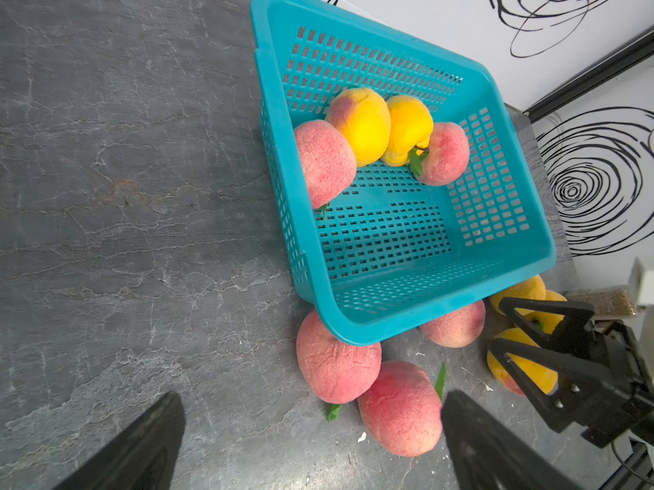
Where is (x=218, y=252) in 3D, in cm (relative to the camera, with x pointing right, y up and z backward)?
(-9.9, -0.6, -24.5)

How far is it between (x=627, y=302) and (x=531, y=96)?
0.490m

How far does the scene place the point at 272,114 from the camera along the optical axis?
0.605ft

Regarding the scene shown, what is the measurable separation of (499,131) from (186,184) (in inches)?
15.73

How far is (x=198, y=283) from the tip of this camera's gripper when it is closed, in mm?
172

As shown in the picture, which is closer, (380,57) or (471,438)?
(471,438)

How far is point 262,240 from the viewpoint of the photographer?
0.884 feet

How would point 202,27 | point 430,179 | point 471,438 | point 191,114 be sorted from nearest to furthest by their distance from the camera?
point 471,438 < point 191,114 < point 202,27 < point 430,179

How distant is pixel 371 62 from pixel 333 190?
0.155 meters

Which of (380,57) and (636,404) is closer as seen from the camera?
(636,404)

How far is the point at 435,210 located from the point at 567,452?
0.414 metres

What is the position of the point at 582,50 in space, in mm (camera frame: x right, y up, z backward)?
(537, 385, -615)

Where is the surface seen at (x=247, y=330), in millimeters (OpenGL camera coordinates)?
(-71, -72, -241)

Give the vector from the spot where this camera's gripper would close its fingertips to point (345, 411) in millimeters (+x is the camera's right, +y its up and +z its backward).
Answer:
(22, -103, -177)

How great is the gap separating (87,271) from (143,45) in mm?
207

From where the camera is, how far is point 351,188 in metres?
0.344

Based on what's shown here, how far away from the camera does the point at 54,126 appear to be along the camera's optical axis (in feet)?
0.665

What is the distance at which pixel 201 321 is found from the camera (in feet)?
0.733

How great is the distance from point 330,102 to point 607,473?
0.730 m

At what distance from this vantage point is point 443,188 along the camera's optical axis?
0.436m

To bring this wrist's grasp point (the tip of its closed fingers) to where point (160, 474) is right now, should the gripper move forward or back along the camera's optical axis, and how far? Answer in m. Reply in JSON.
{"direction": "back", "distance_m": 0.017}

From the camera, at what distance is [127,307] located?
199 mm

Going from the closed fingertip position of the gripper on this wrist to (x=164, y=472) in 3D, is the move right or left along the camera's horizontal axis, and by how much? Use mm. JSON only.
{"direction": "left", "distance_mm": 44}

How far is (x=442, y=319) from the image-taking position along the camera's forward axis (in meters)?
0.299

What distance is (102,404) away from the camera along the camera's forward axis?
0.586 feet

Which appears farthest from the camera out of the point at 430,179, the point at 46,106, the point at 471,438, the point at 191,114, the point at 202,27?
the point at 430,179

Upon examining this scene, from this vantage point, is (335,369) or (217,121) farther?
(217,121)
